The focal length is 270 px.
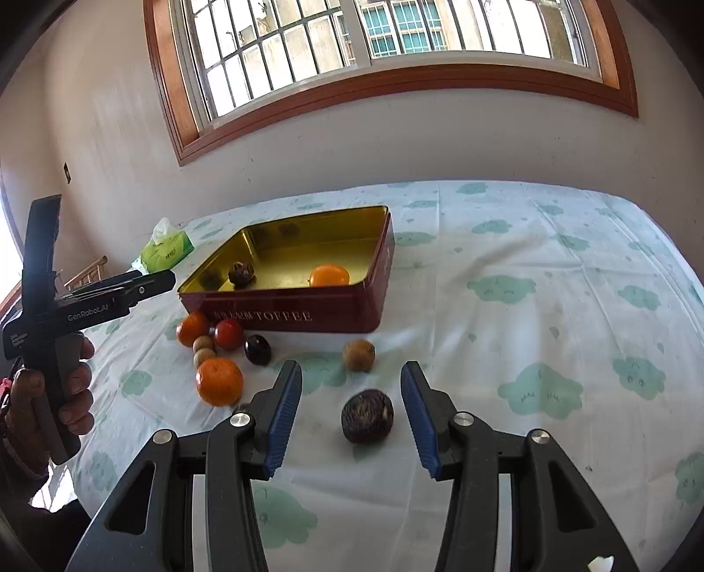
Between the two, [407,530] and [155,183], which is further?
[155,183]

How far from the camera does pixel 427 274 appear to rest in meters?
0.286

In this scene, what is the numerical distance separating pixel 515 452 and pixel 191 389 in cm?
26.6

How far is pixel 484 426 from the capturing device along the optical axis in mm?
71

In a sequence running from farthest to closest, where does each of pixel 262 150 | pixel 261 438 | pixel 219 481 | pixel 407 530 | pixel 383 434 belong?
pixel 262 150 > pixel 383 434 > pixel 407 530 > pixel 261 438 > pixel 219 481

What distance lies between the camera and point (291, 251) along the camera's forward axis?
15.92 inches

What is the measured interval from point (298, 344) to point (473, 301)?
169 millimetres

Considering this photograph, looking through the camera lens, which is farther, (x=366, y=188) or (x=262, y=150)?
(x=262, y=150)

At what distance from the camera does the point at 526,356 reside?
0.574 feet

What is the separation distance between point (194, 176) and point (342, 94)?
683 millimetres

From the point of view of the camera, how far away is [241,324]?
0.276m

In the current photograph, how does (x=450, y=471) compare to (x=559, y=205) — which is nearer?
(x=450, y=471)

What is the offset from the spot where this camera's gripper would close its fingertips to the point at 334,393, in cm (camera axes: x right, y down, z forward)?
(-1.3, 3.4, 6.6)

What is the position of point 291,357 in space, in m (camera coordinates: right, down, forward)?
(-0.053, 0.051, 0.235)

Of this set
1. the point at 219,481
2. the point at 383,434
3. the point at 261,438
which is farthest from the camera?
the point at 383,434

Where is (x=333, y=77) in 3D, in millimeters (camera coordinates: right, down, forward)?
(-51, -656, 598)

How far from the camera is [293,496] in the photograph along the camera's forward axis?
13.5 centimetres

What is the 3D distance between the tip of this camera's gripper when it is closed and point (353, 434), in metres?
0.051

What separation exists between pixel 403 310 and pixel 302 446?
0.490 ft

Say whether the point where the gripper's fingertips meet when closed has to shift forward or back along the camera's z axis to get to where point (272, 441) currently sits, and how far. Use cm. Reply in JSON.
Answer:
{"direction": "back", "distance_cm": 5.8}

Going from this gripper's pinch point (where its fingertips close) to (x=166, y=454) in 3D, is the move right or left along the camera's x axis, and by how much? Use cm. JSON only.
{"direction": "left", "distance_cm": 5.3}

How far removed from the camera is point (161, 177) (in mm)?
917

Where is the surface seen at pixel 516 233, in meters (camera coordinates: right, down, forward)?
(0.227, -0.091, 0.314)

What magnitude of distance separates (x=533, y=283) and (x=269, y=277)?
12.76 inches

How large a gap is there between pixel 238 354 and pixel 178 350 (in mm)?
100

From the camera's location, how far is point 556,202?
0.376m

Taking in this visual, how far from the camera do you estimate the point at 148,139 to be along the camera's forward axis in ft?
2.630
